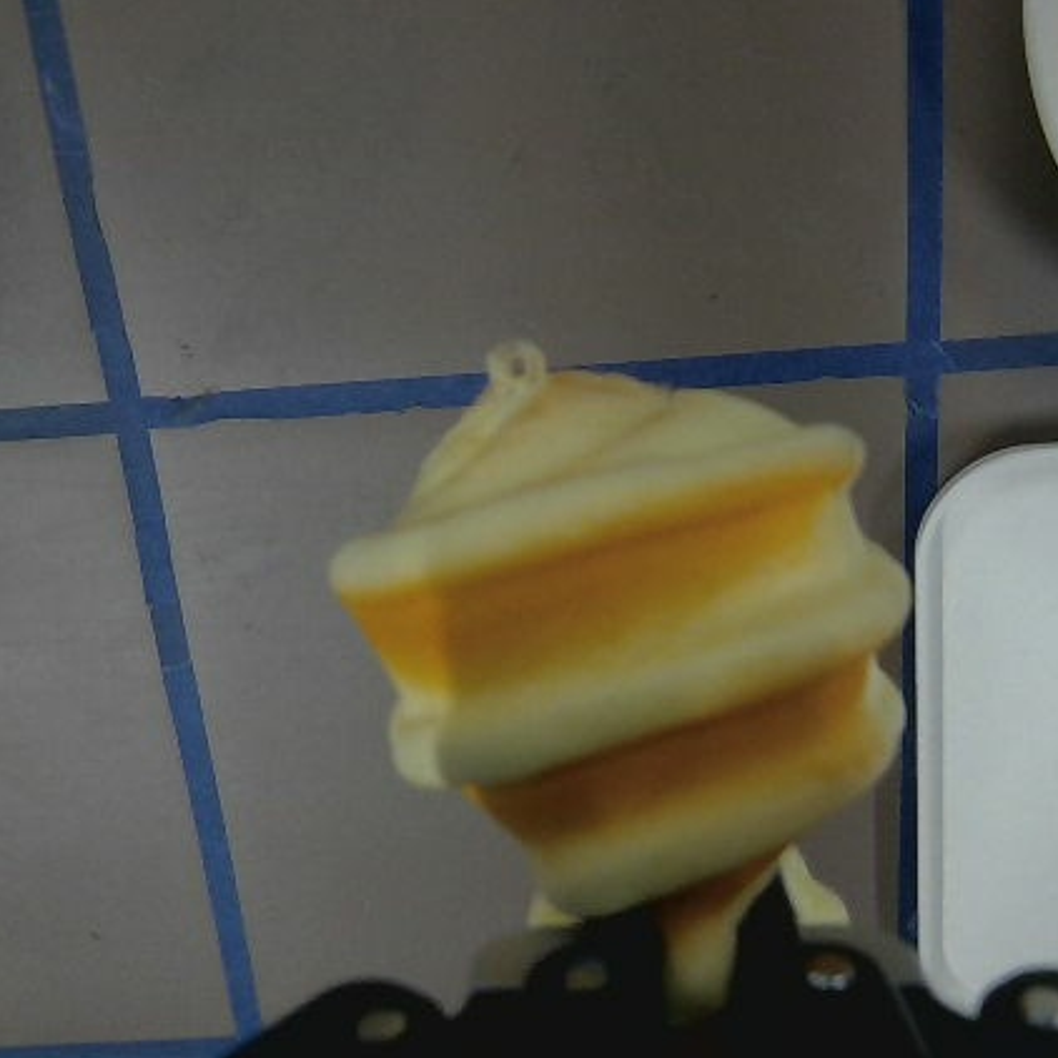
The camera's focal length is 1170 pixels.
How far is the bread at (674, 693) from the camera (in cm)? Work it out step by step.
Real span ≈ 5.8 cm
Opposite edges: (344, 605), (894, 752)
Span in pixels = √((894 - 344)² + (752 - 605)²) = 569 px
Depth = focal length × real span / span in pixels = 1170 × 5.8 / 569 = 11.9 cm
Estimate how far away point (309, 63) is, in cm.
32.0
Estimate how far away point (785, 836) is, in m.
0.118
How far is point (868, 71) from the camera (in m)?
0.320
